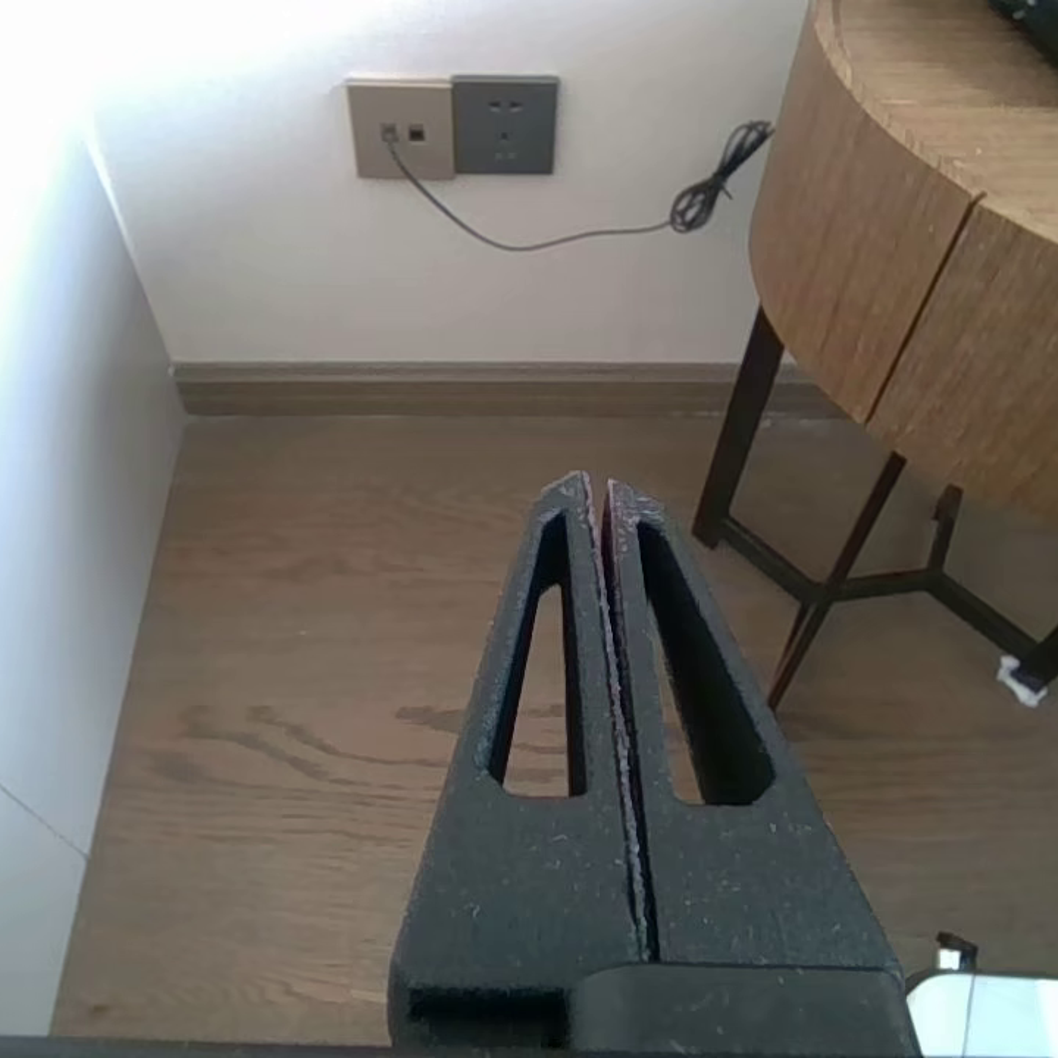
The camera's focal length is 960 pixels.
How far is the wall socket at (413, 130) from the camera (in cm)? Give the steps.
Real size ≈ 8.4 cm
Edge pixels: (353, 130), (451, 130)
Size in pixels = 451 - 353 = 98 px
Distance = focal length · real size / size in pixels = 960 · 8.4 / 98 = 82.3 cm
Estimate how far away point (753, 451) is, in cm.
108.3
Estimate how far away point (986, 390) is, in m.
0.46
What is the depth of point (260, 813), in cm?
84.4
